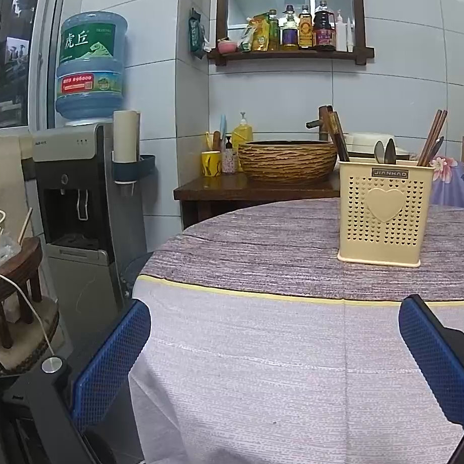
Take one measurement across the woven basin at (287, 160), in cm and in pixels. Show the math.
Actual size ~ 14.6 cm
Edge pixels: (287, 141), (288, 183)
Size in the image = sqrt((288 - 287)**2 + (183 - 141)**2) = 42 px
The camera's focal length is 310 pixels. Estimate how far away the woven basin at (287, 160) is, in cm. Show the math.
Depth = focal length * actual size / size in the image = 310 * 14.6 / 42 = 107.8 cm
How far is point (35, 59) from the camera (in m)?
0.797
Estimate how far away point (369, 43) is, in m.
1.272
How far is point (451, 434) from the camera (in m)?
0.155
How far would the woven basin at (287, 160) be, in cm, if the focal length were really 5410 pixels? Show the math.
Depth = focal length * actual size / size in the image = 5410 * 14.6 / 42 = 1880.6 cm
